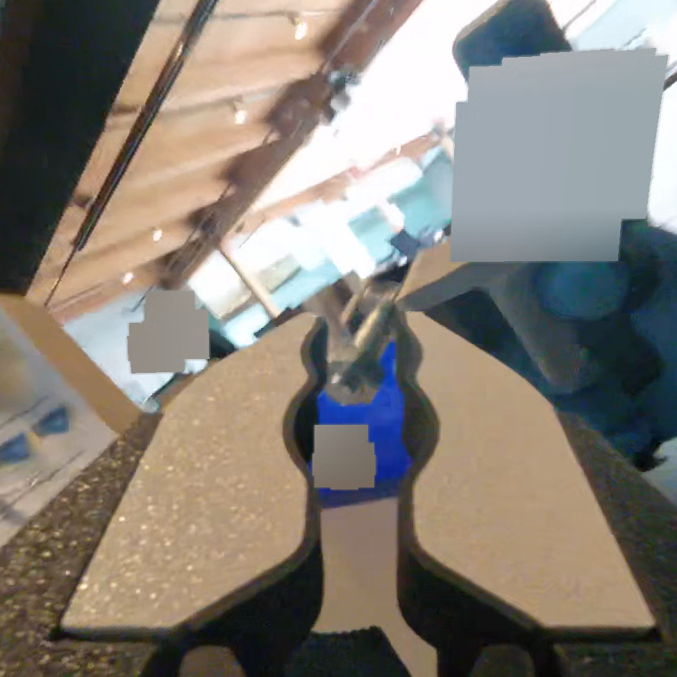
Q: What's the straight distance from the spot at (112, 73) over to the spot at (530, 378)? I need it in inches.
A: 123.9
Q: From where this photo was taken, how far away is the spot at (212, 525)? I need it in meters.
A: 0.074
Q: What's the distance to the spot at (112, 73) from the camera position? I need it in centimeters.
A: 284.5
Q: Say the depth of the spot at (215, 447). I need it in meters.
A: 0.087
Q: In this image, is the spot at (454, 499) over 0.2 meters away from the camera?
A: No
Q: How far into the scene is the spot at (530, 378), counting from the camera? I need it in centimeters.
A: 21.6
